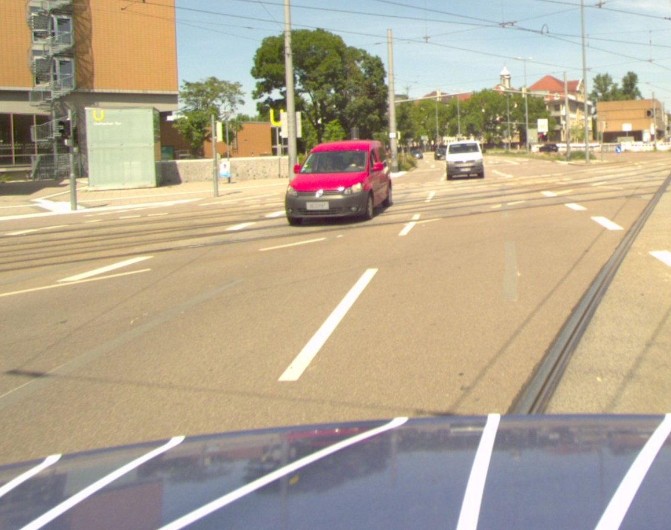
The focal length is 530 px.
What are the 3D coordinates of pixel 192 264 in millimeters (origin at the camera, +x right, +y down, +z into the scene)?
(-1965, -83, 9156)

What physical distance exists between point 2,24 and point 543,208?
51777mm

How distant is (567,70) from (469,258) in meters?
36.8

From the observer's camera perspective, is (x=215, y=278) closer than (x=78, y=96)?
Yes

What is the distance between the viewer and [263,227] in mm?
12949

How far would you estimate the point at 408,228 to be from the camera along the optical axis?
1109cm

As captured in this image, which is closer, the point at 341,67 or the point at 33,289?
the point at 33,289

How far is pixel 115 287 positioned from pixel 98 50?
50.3m

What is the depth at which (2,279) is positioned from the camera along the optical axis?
9762 mm

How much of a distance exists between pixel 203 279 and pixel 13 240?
7.88 metres

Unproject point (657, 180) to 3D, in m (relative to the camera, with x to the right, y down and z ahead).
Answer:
(11.40, -2.67, 16.43)

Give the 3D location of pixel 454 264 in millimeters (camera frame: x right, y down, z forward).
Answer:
(1656, 32, 7251)

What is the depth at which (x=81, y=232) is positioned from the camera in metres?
14.7

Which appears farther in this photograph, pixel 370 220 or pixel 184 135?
pixel 184 135

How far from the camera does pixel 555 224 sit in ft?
31.0

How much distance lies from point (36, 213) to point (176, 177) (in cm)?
1368

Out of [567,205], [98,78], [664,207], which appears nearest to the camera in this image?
[664,207]

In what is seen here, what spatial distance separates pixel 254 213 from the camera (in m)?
16.2

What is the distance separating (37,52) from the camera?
47714 millimetres

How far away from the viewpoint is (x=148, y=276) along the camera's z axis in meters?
8.71

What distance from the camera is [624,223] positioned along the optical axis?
9.06 m

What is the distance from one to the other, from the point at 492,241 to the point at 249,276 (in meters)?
3.60

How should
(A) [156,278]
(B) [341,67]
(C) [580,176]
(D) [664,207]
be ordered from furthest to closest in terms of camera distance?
(B) [341,67] > (C) [580,176] > (D) [664,207] > (A) [156,278]
